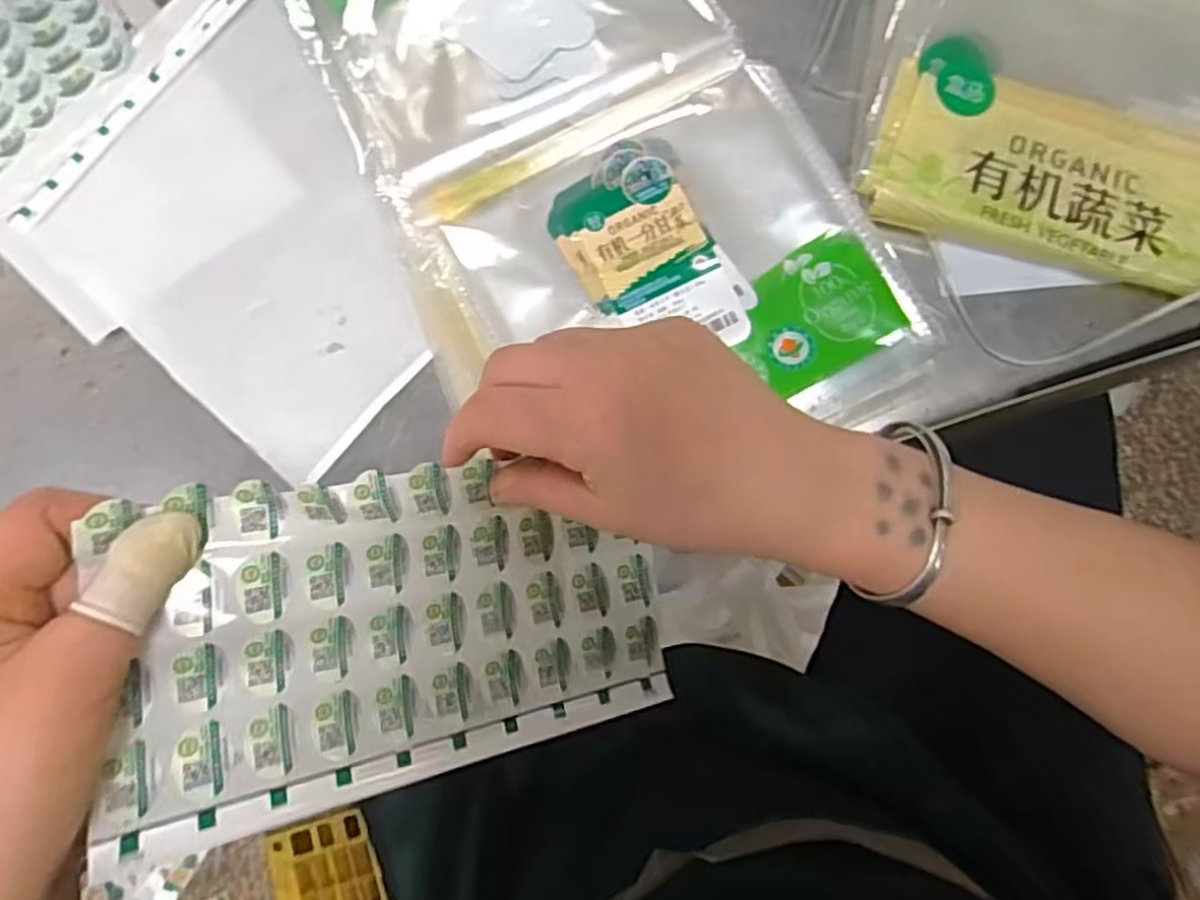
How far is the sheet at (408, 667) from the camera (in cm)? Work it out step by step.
Edge pixels: (93, 812), (671, 692)
Real span ≈ 22.0 cm
Span in pixels = √((671 − 93)² + (812 − 692)²) = 590 px
Focal length ≈ 740 px
Distance = focal length × real span ÷ span in pixels = 740 × 22.0 ÷ 590 = 27.6 cm
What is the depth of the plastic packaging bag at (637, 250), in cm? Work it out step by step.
Edge pixels: (445, 393), (860, 208)
Real span ≈ 24.4 cm
Span in pixels = √((860 − 445)² + (393 − 208)²) = 454 px
Distance = focal length × real span ÷ span in pixels = 740 × 24.4 ÷ 454 = 39.8 cm
